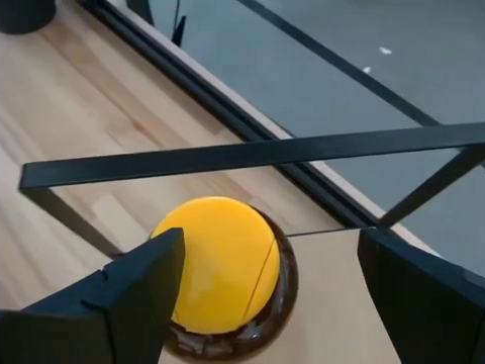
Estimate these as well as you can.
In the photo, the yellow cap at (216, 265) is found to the left of the gripper.
